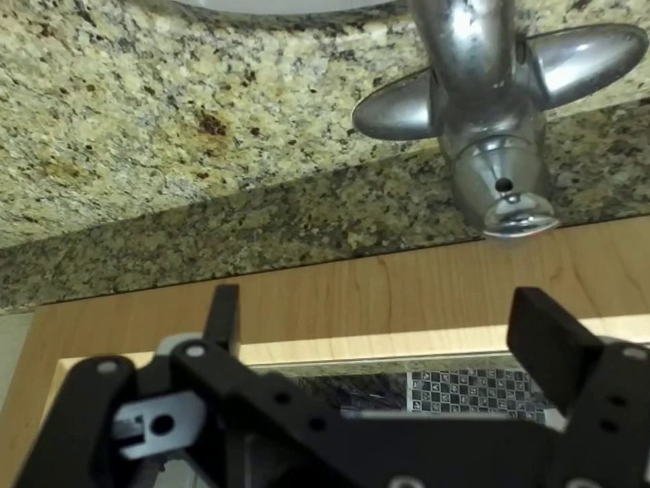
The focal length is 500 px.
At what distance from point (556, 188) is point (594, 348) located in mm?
191

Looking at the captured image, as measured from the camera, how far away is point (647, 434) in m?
0.089

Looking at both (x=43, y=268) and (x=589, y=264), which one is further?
(x=43, y=268)

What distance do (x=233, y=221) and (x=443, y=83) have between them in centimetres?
22.0

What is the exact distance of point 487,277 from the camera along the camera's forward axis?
288 mm

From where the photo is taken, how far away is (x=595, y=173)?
295 mm

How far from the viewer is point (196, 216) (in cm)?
41.1

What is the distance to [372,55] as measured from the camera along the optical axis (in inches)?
11.06

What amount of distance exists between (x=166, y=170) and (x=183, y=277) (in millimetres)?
85

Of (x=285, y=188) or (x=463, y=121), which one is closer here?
(x=463, y=121)

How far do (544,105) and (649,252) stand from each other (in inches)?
3.61

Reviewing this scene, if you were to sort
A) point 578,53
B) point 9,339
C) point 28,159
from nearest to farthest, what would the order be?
point 578,53 < point 28,159 < point 9,339

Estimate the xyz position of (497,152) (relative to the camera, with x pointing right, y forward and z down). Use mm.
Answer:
(80, 239, -42)

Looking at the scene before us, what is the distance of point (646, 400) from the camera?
9.8 cm

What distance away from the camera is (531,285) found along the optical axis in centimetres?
27.7

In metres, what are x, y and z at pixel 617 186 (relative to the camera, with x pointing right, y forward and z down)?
(0.159, 0.286, -0.031)

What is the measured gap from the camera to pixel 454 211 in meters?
0.315

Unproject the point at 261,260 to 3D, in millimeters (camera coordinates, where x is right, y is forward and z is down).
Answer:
(-47, 359, 12)

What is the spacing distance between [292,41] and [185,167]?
146 mm

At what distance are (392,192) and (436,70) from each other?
0.137m

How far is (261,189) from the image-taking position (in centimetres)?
39.4

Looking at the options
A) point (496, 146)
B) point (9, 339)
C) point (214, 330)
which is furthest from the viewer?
point (9, 339)

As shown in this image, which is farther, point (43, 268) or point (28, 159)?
point (43, 268)
